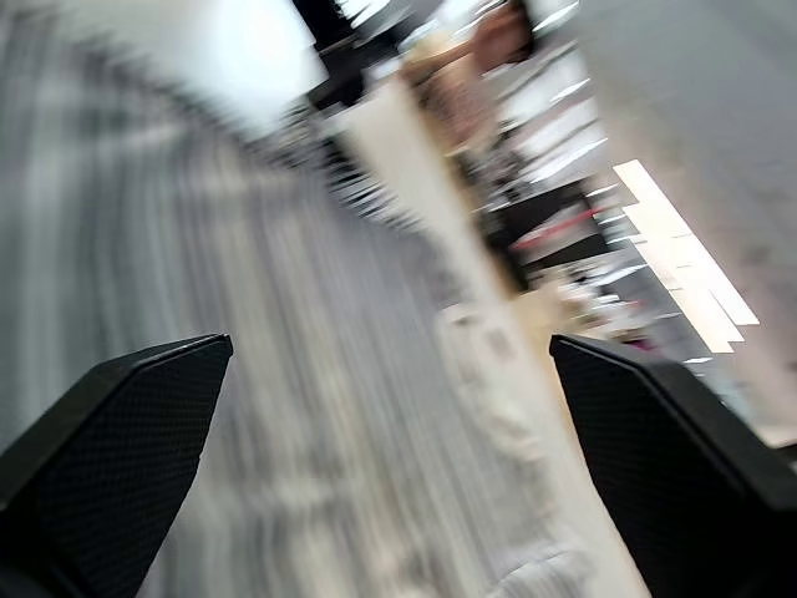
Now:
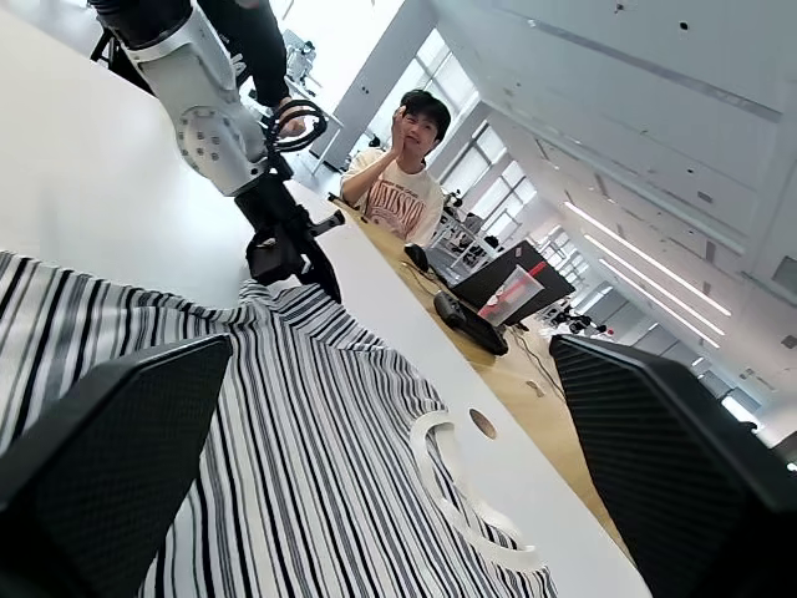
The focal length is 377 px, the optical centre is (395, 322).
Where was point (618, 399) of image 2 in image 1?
on the gripper
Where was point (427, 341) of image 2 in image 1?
[463, 250]
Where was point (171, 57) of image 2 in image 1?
out of view
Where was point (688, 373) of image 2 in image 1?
on the gripper
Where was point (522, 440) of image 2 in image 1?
[532, 370]
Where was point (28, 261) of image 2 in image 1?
out of view
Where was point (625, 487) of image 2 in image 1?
on the gripper
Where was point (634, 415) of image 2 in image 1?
on the gripper
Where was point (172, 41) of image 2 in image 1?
out of view
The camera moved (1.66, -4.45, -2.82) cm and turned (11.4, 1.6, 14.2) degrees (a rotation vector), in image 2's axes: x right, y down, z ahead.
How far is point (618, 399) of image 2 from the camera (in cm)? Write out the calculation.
Match in image 1: it moves with the camera, so can't triangulate
Estimated depth ≈ 7.2 cm
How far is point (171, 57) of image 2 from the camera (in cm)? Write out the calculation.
Match in image 1: out of view, so can't triangulate
Estimated depth ≈ 27.0 cm
